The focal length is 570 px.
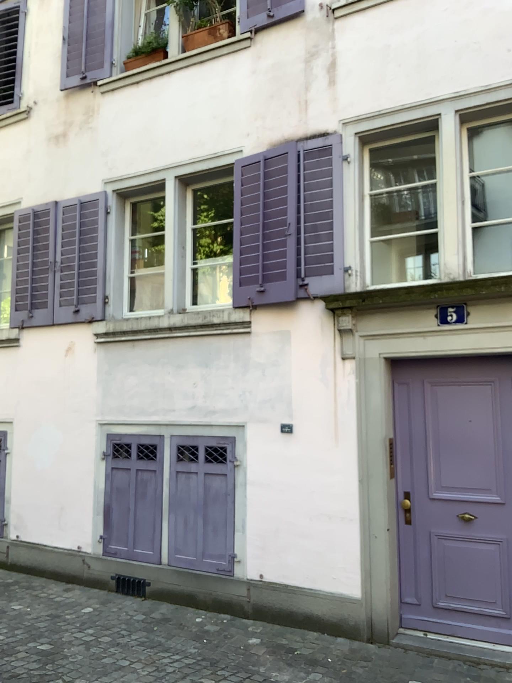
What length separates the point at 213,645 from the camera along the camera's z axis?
414 centimetres

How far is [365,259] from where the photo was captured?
4.65m

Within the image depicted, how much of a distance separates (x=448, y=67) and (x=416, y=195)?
0.97 m

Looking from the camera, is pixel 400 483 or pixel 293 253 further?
pixel 293 253

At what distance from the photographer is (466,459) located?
14.0 ft

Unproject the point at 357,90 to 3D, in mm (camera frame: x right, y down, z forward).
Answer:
(826, -2048, 4719)

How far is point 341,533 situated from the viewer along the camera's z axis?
4395 millimetres

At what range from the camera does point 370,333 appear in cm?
447

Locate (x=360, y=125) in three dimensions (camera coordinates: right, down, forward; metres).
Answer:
(0.84, -1.76, 4.70)

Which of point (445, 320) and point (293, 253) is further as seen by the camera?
point (293, 253)

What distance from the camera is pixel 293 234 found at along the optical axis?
15.8ft

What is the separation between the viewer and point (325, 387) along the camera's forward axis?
4.61 meters

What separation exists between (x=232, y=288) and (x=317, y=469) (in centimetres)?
169

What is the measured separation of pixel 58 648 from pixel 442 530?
2858 mm

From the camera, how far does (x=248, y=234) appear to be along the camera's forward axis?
16.2 ft

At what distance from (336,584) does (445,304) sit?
2276mm

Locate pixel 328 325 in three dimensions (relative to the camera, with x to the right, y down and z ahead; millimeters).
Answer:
(574, -114, 4641)

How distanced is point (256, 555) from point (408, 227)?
296 cm

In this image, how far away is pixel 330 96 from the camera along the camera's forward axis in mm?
4832

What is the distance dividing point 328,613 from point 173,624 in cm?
123
